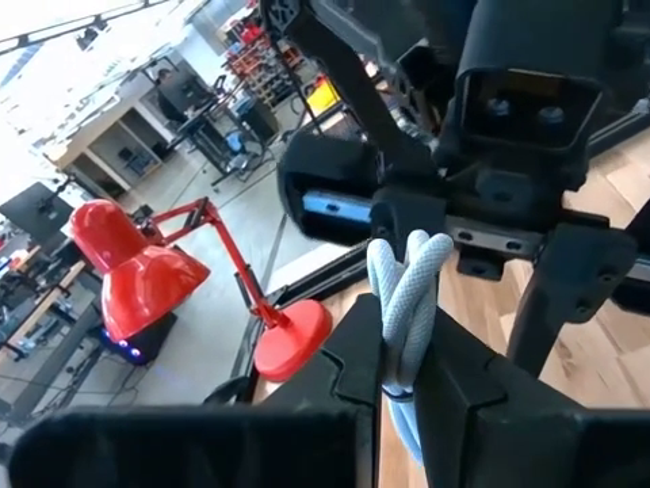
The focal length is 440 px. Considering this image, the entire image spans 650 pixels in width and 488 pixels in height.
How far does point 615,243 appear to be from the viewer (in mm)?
145

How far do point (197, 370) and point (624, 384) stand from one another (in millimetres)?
3084

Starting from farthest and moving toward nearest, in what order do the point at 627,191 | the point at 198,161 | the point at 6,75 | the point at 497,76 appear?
the point at 198,161, the point at 6,75, the point at 627,191, the point at 497,76

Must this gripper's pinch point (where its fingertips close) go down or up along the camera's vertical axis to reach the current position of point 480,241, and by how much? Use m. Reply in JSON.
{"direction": "up", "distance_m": 0.021}

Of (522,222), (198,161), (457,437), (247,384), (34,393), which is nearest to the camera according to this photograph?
(457,437)

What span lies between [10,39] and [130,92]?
1.394 metres

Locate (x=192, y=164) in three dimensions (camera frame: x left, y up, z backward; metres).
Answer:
(1.738, 1.050, -5.976)

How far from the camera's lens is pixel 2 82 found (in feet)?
15.466

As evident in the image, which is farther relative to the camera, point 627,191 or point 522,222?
point 627,191

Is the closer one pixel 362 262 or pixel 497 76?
pixel 497 76

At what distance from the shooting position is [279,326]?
764 millimetres

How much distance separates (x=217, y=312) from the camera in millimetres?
3641

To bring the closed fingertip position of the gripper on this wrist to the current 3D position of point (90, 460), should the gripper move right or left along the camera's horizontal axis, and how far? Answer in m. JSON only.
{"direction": "left", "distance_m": 0.038}

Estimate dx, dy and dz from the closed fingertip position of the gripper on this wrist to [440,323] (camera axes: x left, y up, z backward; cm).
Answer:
(-0.5, 0.4, 2.1)

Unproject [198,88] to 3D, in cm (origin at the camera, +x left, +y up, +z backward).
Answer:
(158.6, 195.7, -567.9)

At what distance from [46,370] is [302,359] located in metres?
3.457

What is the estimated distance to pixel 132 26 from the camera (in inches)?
208.13

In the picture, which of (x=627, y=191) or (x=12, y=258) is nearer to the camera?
(x=627, y=191)

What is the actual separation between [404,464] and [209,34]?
19.584 ft

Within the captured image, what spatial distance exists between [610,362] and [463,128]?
1.087ft

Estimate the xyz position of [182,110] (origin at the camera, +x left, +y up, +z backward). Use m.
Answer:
(1.791, 1.683, -5.692)

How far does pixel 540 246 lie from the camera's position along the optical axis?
0.576 feet

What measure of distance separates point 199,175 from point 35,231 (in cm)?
234.0

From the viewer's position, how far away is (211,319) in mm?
3611

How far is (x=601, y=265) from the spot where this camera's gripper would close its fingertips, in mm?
89

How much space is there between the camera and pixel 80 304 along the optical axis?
393.3cm

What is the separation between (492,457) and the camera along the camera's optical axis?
0.164 ft
